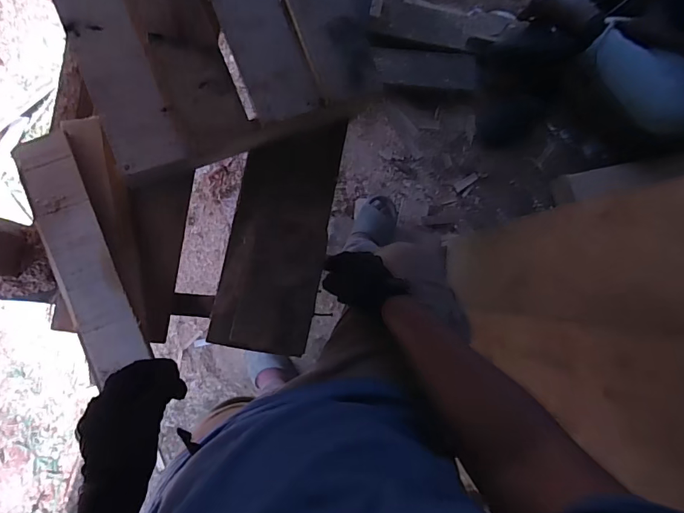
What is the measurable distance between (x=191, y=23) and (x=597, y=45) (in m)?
1.37

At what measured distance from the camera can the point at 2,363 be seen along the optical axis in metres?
1.51

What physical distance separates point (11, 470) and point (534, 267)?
5.872ft

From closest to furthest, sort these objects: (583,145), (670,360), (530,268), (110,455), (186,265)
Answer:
(110,455)
(670,360)
(530,268)
(186,265)
(583,145)

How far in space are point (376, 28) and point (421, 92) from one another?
0.26 metres

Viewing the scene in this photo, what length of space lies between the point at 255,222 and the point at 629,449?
61.2cm

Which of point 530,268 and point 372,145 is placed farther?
point 372,145

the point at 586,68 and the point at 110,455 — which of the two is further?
the point at 586,68

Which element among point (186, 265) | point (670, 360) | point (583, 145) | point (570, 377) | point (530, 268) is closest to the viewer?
point (670, 360)

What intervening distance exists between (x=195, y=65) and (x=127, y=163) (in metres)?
0.17

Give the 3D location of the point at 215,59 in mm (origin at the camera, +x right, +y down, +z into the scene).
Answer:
(-183, -282, 604)

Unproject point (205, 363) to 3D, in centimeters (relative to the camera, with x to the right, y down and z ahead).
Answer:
(-47.3, 36.8, 144.8)

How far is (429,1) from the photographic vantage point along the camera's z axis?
5.054 ft

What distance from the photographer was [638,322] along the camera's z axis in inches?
24.67

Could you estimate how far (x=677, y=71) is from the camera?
1.38m

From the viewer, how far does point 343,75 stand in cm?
63.1

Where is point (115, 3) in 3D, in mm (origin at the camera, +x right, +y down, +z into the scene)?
(-315, -351, 571)

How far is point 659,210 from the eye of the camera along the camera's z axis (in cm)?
61.8

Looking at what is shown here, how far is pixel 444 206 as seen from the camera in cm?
149.2

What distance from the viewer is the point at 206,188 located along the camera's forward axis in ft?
4.30

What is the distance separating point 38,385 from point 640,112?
227.0 centimetres

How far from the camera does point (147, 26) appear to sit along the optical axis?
0.58 metres

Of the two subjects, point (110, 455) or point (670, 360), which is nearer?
point (110, 455)
